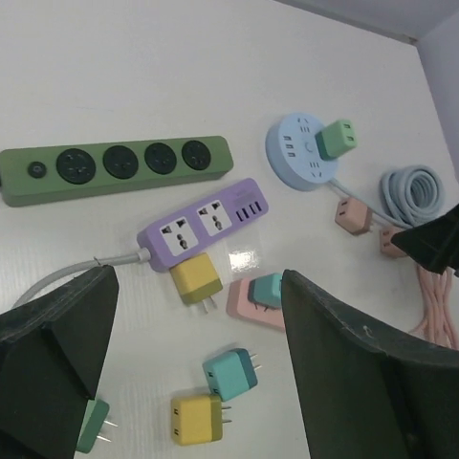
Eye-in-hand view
If the image were rotated by 180 degrees, would the green plug located at (336, 139) lie to the left or right of the purple power strip? Left
Looking from the camera, where would a wedge on the green plug located at (336, 139) stop it from drifting sideways into the teal plug located at (264, 289), right or left? Left
To reach the purple power strip starting at the teal plug located at (264, 289), which would be the wrong way to move in the image, right or left? Right
